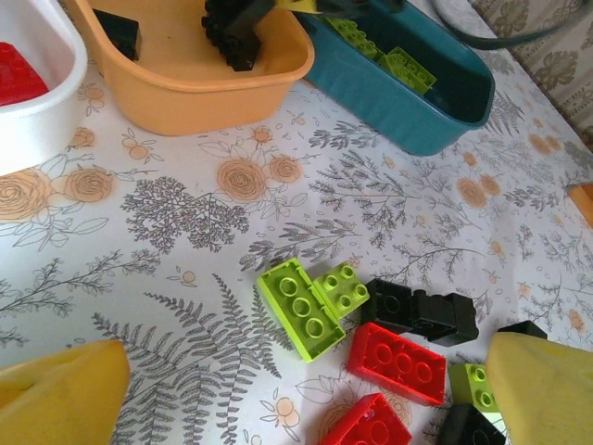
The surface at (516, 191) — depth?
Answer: 43.5 centimetres.
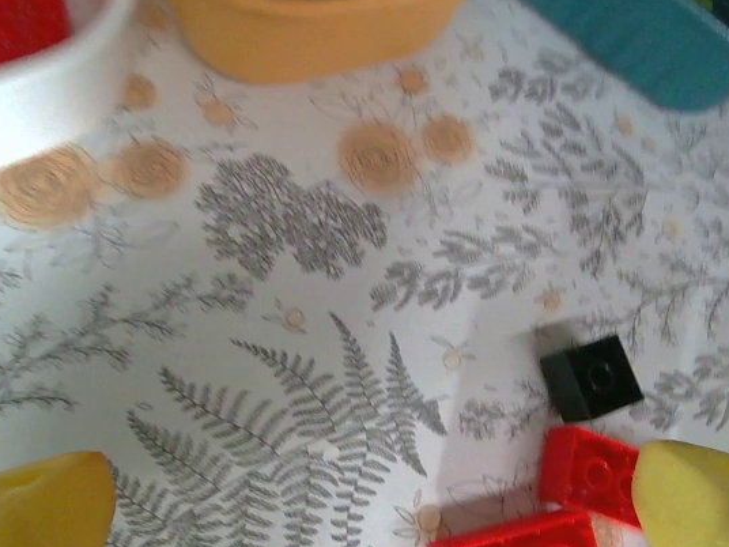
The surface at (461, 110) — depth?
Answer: 28.7 centimetres.
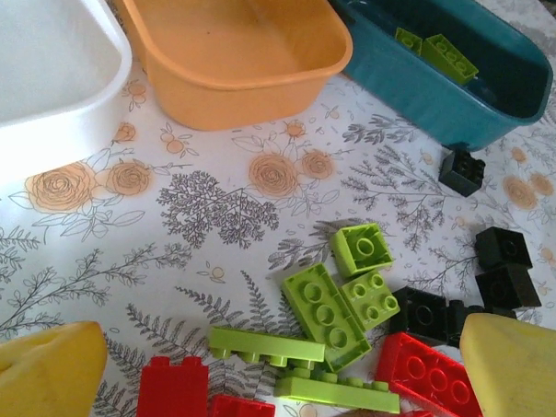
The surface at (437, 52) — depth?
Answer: 39.5 centimetres.
